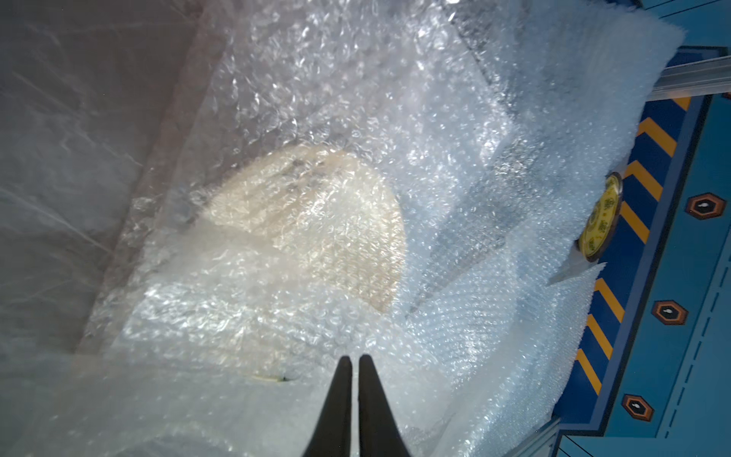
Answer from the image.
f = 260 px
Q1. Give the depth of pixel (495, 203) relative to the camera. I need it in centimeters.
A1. 25.5 cm.

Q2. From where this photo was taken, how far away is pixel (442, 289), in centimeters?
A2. Approximately 26.5 cm.

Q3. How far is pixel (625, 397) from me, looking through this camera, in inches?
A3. Maybe 21.3 in.

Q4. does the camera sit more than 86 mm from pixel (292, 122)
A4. Yes.

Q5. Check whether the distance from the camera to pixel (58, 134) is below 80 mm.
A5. No.

